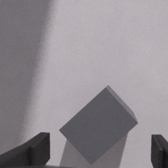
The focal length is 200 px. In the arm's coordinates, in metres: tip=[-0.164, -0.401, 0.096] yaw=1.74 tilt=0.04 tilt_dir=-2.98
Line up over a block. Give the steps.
Block: pixel (99, 125)
Where the gripper would land: (102, 137)
Gap right in the image: about -0.002 m
Gap up in the image: about 0.010 m
Image right, in the arm's axes = (cos(yaw), sin(yaw)) = (cos(1.74), sin(1.74)) = (-0.168, 0.986)
Image up, in the arm's axes = (-sin(yaw), cos(yaw)) = (-0.986, -0.168)
Move = gap right * image right + gap up * image up = -0.002 * (-0.168, 0.986) + 0.010 * (-0.986, -0.168) = (-0.010, -0.004) m
Goal = tip + move = (-0.164, -0.401) + (-0.010, -0.004) = (-0.174, -0.405) m
Distance to move = sqrt((-0.010)^2 + (-0.004)^2) = 0.011 m
Lined up already (within 0.02 m)? 0.011 < 0.02, so yes
